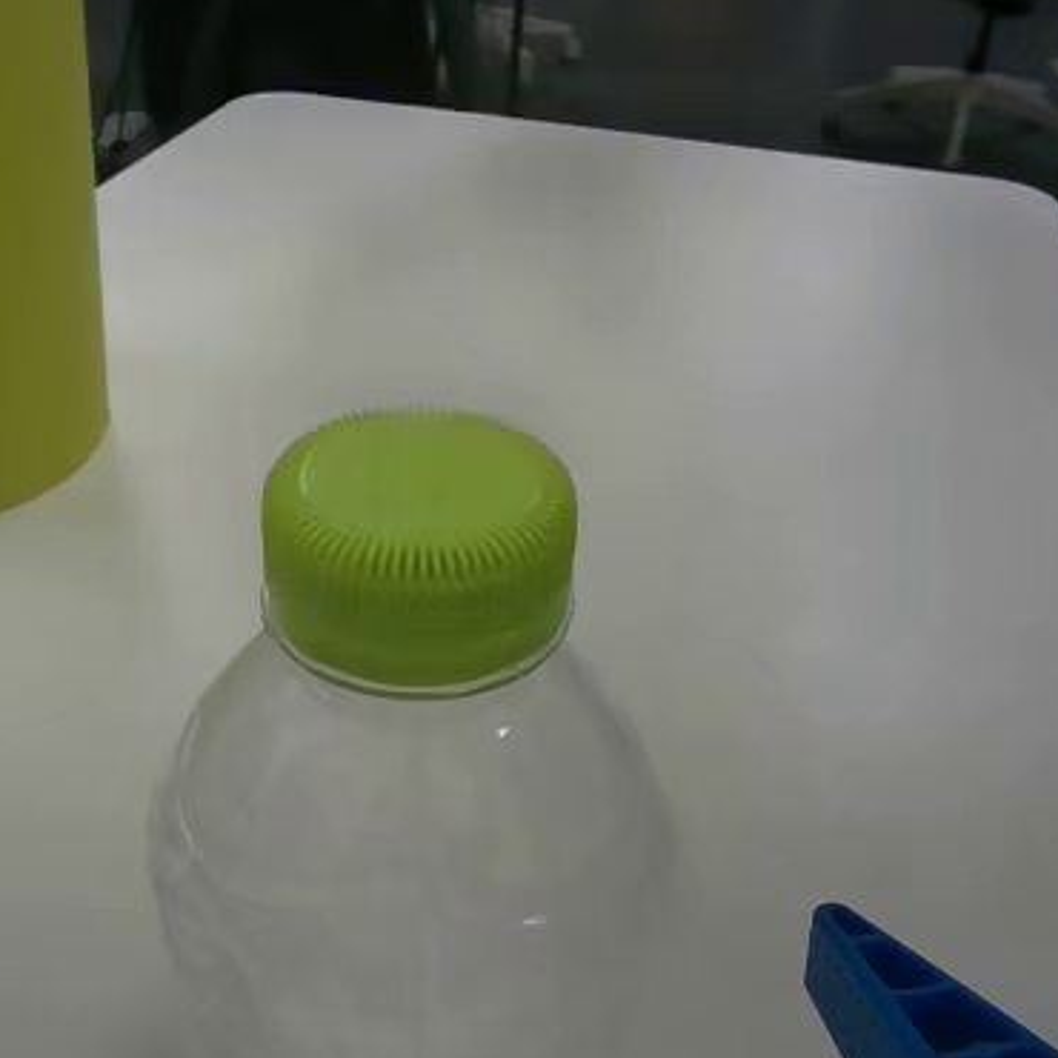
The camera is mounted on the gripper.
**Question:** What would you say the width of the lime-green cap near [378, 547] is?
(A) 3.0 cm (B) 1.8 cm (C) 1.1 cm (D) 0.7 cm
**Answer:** (A) 3.0 cm

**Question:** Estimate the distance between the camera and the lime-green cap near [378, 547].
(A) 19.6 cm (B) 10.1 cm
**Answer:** (B) 10.1 cm

